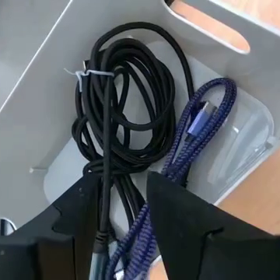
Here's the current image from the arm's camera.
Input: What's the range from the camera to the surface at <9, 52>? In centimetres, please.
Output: 159 cm
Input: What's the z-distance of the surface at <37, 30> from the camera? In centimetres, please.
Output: 150 cm
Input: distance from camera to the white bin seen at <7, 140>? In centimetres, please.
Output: 17 cm
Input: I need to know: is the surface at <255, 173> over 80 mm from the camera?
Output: yes
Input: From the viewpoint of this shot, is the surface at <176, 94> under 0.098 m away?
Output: no
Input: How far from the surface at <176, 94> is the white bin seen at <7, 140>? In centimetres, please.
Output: 13 cm
